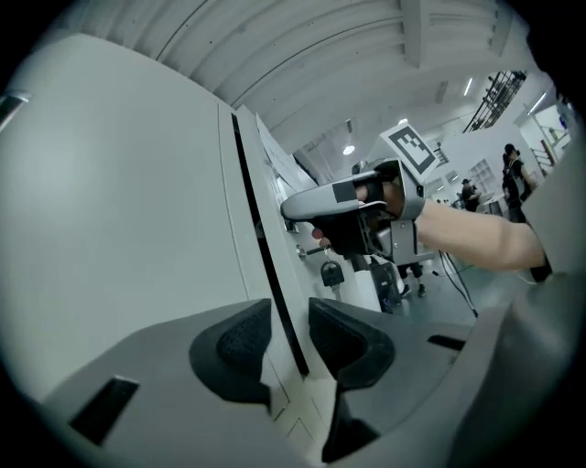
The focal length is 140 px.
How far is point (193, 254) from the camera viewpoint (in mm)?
85

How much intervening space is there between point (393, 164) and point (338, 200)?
0.216ft

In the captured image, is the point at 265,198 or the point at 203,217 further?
the point at 265,198

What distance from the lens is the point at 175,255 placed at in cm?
7.4

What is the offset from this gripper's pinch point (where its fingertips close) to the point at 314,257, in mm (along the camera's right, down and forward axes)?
(34, 0, 158)

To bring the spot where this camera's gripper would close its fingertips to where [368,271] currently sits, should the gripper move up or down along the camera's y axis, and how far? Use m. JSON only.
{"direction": "down", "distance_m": 0.261}

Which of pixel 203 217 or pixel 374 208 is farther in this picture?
pixel 374 208

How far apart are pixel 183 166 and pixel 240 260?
109mm

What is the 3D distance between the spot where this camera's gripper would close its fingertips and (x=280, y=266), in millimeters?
52

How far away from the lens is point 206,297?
81 mm

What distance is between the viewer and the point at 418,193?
0.102m

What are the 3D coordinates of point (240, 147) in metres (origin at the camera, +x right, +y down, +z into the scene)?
(-0.084, -0.132, 0.193)

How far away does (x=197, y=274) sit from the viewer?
0.271 ft

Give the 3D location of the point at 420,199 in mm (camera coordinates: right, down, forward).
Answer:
(119, -29, 101)

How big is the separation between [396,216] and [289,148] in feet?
4.975

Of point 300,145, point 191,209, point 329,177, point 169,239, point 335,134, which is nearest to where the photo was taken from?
point 169,239

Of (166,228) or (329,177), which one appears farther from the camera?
(329,177)

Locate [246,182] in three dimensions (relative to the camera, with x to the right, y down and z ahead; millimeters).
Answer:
(-62, -65, 175)

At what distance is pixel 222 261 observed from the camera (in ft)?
0.341

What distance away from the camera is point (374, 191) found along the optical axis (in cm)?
12.2

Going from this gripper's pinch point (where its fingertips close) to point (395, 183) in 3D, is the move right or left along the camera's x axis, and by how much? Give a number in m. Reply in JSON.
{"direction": "right", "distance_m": 0.090}

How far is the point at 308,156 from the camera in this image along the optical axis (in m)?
4.564

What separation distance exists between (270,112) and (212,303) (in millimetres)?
1599

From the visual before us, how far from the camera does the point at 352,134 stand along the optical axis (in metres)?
4.496

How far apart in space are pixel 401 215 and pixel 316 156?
5.469 meters

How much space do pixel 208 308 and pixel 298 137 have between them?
154.6 centimetres

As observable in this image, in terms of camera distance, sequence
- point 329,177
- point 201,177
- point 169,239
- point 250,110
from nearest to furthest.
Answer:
1. point 169,239
2. point 201,177
3. point 250,110
4. point 329,177
